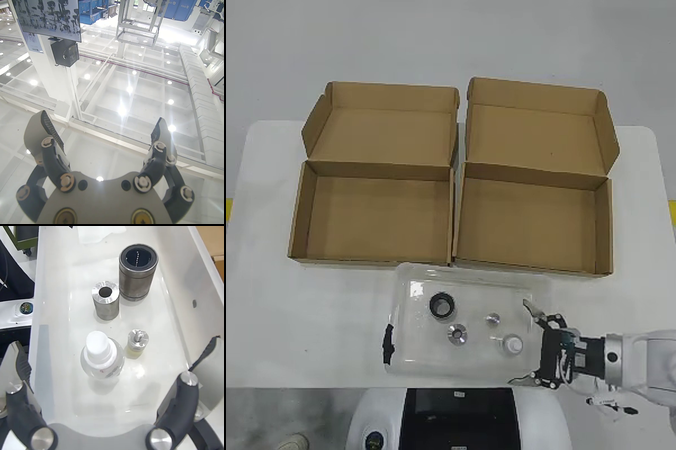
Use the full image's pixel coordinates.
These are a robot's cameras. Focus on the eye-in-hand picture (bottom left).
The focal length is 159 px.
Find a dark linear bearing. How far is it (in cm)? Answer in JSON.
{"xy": [138, 273], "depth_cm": 20.0}
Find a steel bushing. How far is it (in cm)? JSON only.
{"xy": [105, 299], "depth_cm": 20.9}
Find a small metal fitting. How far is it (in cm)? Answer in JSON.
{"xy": [138, 343], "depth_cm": 18.9}
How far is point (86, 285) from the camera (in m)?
0.283
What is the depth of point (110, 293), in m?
0.220
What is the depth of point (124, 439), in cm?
5.9
